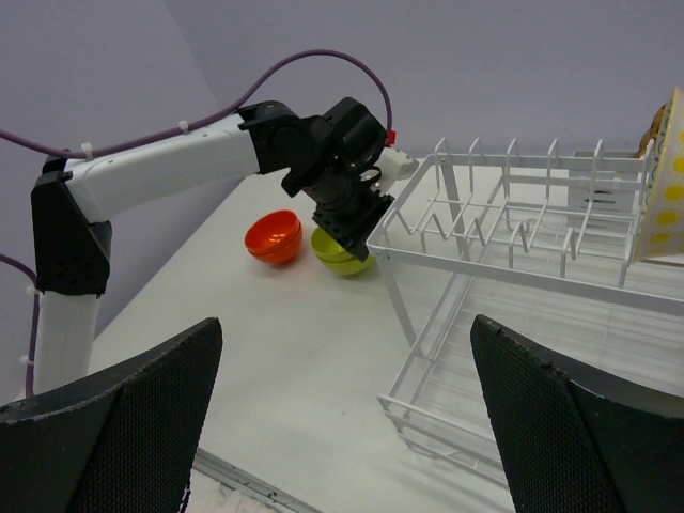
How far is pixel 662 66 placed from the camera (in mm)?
645

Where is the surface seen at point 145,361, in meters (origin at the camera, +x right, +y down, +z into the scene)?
(-0.049, 0.024, 0.100)

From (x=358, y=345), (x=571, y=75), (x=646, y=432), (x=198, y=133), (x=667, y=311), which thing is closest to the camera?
(x=646, y=432)

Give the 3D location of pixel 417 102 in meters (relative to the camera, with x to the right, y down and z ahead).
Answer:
(0.138, -0.332, 0.864)

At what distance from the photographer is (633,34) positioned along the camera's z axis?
63.1 cm

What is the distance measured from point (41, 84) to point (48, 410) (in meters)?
0.931

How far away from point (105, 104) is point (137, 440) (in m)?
0.971

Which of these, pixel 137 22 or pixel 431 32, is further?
pixel 137 22

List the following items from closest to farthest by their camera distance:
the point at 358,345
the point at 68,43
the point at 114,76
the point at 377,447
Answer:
the point at 377,447
the point at 358,345
the point at 68,43
the point at 114,76

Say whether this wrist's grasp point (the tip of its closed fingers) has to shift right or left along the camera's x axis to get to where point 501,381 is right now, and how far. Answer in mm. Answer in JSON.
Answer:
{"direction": "right", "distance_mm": 44}

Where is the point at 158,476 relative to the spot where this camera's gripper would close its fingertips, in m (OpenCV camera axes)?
(-0.044, 0.032, -0.051)

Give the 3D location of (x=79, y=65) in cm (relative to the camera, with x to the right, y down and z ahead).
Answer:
(-52.9, -38.6, 81.1)

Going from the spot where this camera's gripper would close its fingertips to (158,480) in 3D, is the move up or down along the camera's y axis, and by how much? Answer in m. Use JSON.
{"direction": "down", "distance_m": 0.033}

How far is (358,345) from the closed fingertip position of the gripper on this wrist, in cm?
48.3

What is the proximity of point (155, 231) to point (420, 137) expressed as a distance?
64.8 cm

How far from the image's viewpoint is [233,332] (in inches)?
28.59

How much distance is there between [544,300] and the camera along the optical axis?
574 mm

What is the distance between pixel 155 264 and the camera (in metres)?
0.992

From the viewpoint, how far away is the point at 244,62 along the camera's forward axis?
3.205 feet

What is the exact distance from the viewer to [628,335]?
19.76 inches

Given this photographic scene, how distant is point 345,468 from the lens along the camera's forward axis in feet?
1.637

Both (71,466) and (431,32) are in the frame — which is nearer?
(71,466)

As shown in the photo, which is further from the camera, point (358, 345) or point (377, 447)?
point (358, 345)

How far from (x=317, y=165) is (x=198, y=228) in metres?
0.717

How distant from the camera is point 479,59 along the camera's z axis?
750 mm

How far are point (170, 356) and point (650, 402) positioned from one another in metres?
0.103

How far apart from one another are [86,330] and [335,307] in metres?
0.355
